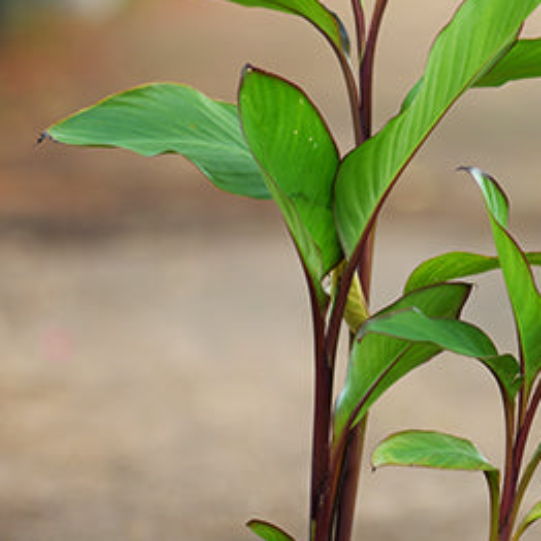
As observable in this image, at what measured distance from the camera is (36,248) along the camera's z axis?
10.5m

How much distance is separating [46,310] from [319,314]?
5.76 m

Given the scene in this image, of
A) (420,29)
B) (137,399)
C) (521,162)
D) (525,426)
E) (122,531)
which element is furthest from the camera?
(420,29)

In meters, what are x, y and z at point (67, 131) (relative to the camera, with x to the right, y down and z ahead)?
(-0.30, -0.20, 3.01)

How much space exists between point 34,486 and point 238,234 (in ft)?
16.9

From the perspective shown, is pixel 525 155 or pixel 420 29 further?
pixel 420 29

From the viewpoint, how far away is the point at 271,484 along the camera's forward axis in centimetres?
615

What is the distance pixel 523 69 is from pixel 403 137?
0.84 feet

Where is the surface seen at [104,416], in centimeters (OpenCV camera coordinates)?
(-57, 50, 701)

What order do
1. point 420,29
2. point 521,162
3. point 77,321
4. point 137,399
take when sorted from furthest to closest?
point 420,29
point 521,162
point 77,321
point 137,399

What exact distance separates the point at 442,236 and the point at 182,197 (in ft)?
6.78

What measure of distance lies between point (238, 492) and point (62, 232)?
513 centimetres

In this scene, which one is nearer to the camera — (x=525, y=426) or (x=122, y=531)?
(x=525, y=426)

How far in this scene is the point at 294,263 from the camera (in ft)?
33.5

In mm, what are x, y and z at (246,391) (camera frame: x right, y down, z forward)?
(-86, 442, 7456)

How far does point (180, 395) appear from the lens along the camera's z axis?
24.2ft

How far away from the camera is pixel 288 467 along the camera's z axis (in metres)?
6.37

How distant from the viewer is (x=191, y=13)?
81.1 feet

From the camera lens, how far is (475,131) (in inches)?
597

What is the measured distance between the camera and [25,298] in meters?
9.20

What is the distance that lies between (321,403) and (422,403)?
4077 millimetres

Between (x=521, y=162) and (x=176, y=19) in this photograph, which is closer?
(x=521, y=162)

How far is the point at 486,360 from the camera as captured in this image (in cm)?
316
